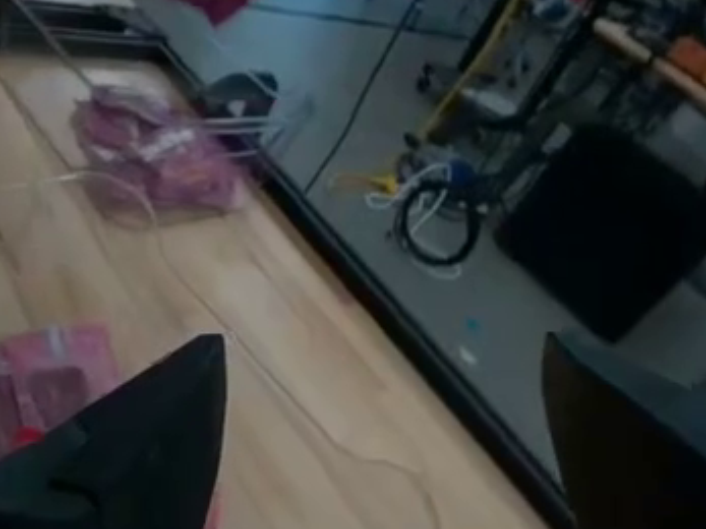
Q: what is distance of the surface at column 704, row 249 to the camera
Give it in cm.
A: Roughly 218.4 centimetres.
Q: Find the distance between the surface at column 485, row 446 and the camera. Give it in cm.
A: Approximately 48.7 centimetres.
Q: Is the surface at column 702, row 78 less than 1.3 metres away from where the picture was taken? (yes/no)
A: No
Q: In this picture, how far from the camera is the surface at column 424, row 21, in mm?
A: Looks like 4275 millimetres.
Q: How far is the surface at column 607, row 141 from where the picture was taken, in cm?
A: The depth is 235.8 centimetres.
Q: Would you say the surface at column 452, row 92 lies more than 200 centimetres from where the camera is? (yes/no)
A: Yes
